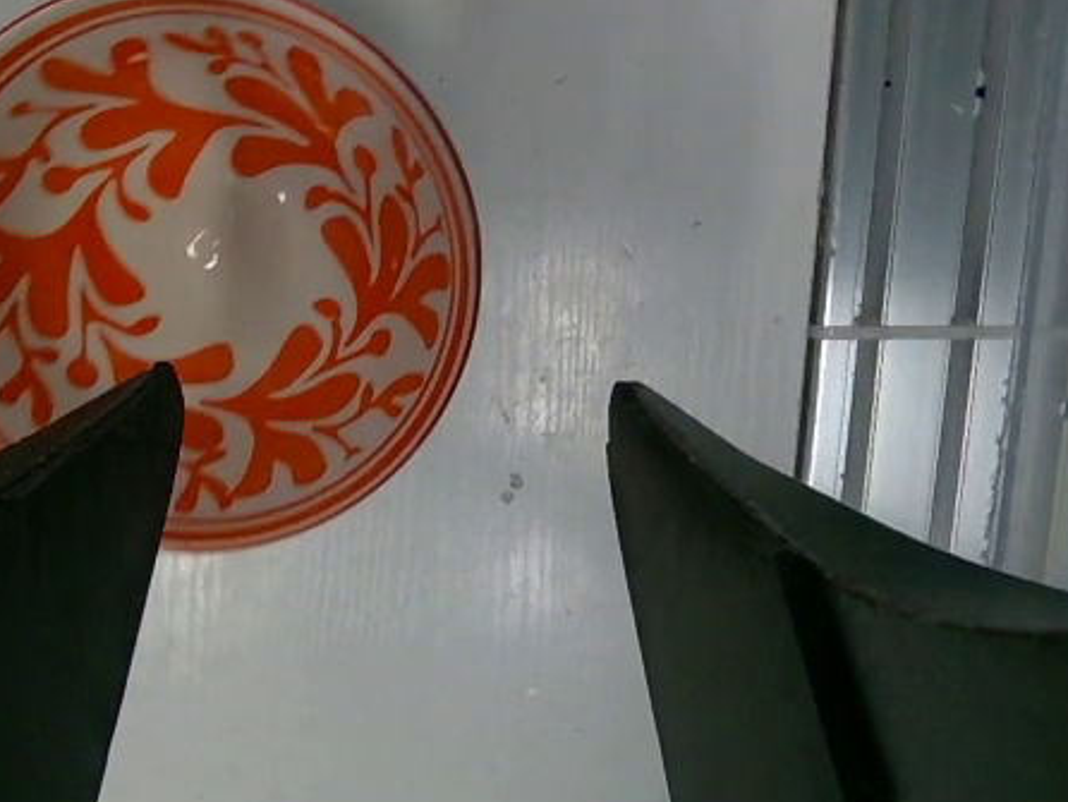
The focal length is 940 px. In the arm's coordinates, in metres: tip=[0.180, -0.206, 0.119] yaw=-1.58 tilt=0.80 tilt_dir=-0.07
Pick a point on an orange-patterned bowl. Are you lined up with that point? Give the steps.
Orange-patterned bowl: at (176, 168)
Spot straight below the gripper: (387, 343)
Gap right in the picture ≈ -0.049 m
Gap up in the picture ≈ 0.040 m
Picture right, in the arm's axes = (cos(yaw), sin(yaw)) = (cos(-1.58), sin(-1.58)) = (-0.009, -1.000)
Picture up, in the arm's axes = (-sin(yaw), cos(yaw)) = (1.000, -0.009)
Move = gap right × picture right + gap up × picture up = -0.049 × (-0.009, -1.000) + 0.040 × (1.000, -0.009) = (0.040, 0.049) m
Goal = tip + move = (0.180, -0.206) + (0.040, 0.049) = (0.220, -0.157) m
Length of the move = √(0.040² + 0.049²) = 0.063 m
Lined up (within 0.02 m)? 0.063 ≥ 0.02, so no
